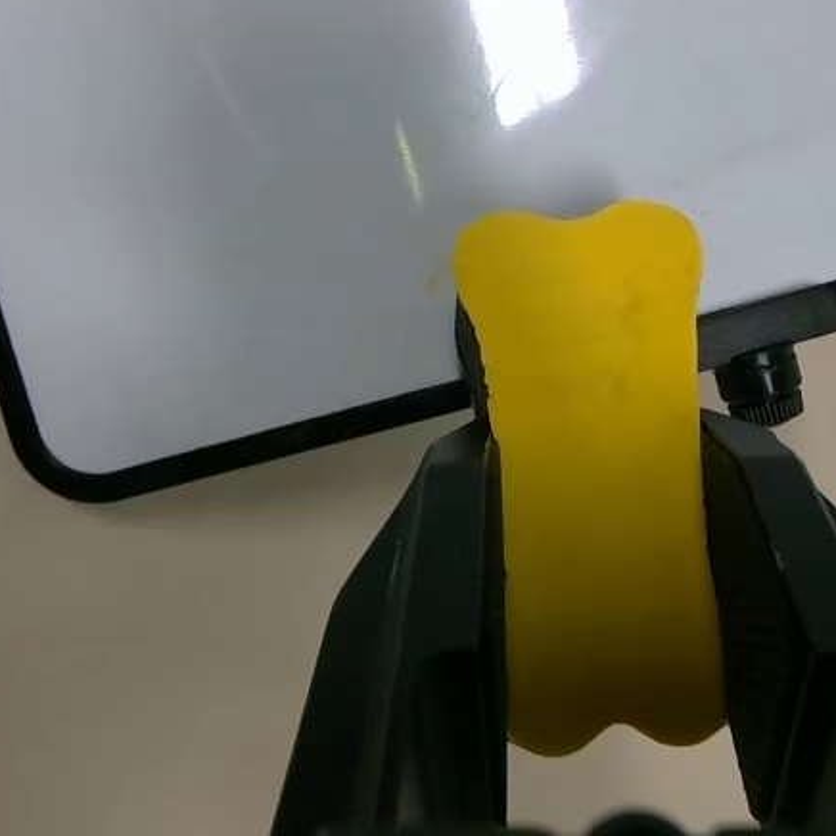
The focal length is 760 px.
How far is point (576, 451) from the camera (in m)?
0.085
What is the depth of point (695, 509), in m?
0.084
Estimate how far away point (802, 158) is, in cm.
10.6
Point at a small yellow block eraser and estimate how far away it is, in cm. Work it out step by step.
Position in the image: (580, 307)
Edge pixels: (575, 221), (614, 724)
Size in the image = √((614 − 575)² + (724 − 221)²) = 505 px
Real size ≈ 5.7 cm
Depth = focal length × real size / size in the image = 760 × 5.7 / 505 = 8.6 cm
